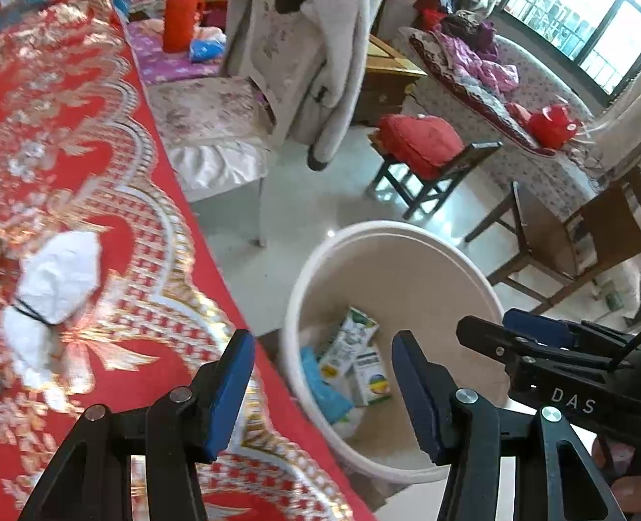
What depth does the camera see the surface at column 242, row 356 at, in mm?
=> The surface at column 242, row 356 sits about 102 mm away.
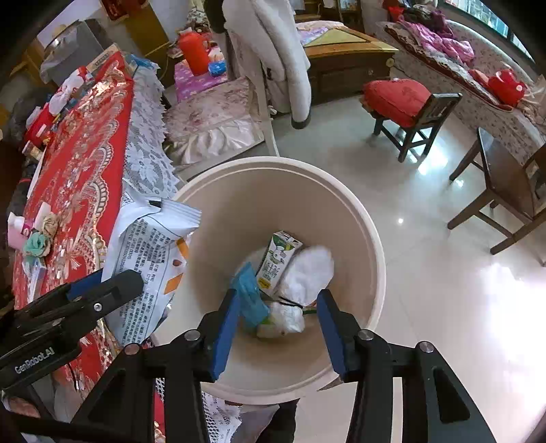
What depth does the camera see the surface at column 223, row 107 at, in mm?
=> The surface at column 223, row 107 sits about 647 mm away.
